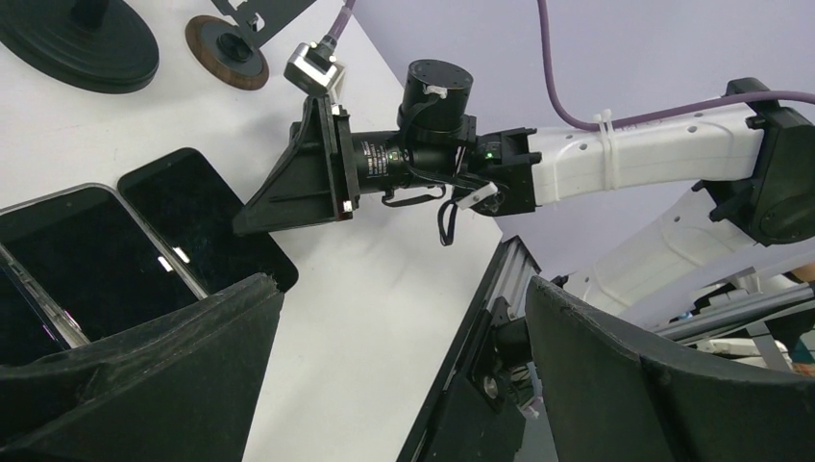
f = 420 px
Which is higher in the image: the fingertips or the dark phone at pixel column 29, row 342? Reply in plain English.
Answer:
In the image, the fingertips appear higher than the dark phone at pixel column 29, row 342.
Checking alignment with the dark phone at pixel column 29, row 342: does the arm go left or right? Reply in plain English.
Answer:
I'd say left.
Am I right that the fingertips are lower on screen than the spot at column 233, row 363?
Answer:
No.
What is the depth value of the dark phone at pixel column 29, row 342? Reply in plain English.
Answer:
It's roughly 22.8 cm from the lens.
